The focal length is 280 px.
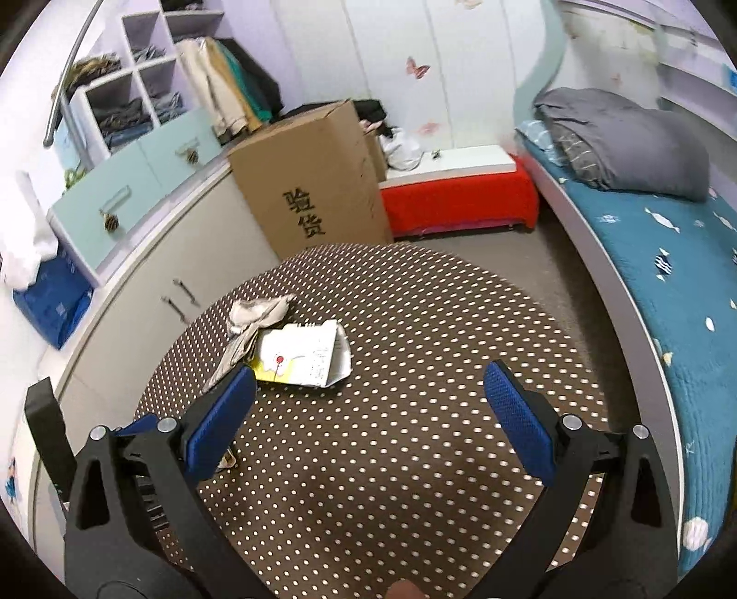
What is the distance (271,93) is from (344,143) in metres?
0.594

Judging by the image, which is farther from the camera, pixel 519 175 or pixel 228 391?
pixel 519 175

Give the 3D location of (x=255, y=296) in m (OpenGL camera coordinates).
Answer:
(-0.168, -0.017, -0.391)

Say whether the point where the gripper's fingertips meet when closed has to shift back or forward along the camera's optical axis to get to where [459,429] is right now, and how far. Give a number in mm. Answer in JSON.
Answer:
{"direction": "forward", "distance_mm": 66}

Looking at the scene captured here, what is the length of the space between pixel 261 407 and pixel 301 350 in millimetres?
88

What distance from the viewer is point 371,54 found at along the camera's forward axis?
43.18 inches

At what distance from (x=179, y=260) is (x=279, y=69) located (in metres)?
1.136

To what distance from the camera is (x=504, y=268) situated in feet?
4.017

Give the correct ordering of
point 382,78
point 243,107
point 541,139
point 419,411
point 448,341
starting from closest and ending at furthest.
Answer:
point 419,411 → point 448,341 → point 243,107 → point 541,139 → point 382,78

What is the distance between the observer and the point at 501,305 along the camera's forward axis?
0.268 metres

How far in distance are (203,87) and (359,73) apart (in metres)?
0.793

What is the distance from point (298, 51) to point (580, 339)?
6.157ft

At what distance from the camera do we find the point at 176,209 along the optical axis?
0.751 m

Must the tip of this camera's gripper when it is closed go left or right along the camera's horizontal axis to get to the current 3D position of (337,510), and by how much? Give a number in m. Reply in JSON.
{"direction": "left", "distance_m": 0.027}

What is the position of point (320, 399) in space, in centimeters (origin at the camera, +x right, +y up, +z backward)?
(-4.7, -10.9, -24.9)

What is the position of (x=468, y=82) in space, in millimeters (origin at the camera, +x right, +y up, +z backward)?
(510, 1044, -1135)

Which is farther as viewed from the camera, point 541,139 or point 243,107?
point 541,139

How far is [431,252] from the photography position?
1.162ft

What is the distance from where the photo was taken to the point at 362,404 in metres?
0.236

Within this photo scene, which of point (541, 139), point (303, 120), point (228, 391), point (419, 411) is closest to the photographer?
point (228, 391)

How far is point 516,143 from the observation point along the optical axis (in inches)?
51.98

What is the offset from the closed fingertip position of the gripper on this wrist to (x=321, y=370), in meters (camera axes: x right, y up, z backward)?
(-0.040, -0.033, -0.089)

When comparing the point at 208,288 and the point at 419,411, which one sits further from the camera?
the point at 208,288

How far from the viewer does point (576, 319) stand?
36.10 inches

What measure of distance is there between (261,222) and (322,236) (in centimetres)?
26.4

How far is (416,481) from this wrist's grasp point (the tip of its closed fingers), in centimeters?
12.6

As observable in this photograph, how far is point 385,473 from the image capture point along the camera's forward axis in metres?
0.186
